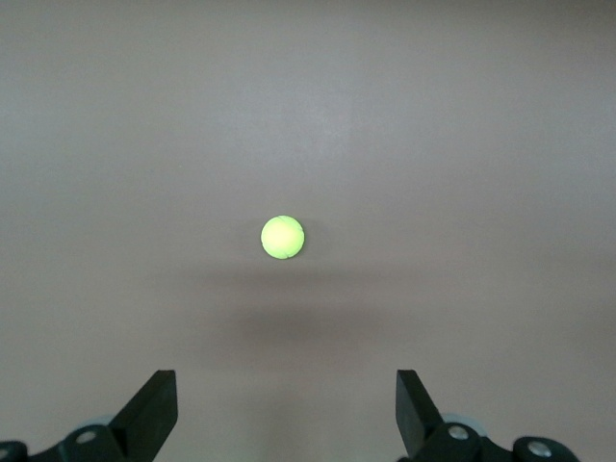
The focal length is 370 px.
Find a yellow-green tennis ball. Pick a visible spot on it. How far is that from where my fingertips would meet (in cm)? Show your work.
Where the fingertips would meet: at (287, 376), depth ~ 16.4 cm
Yellow-green tennis ball: at (283, 231), depth ~ 55.9 cm
Forward = object depth - fingertip depth = 55.9 - 16.4 = 39.5 cm
Right of the fingertips ~ -3.1 cm
Down from the fingertips ~ -6.8 cm
Straight-line distance = sqrt(forward**2 + right**2 + down**2) = sqrt(39.5**2 + (-3.1)**2 + (-6.8)**2) = 40.2 cm
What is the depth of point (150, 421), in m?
0.127
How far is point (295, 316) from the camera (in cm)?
62.6
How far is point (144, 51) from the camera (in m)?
0.566
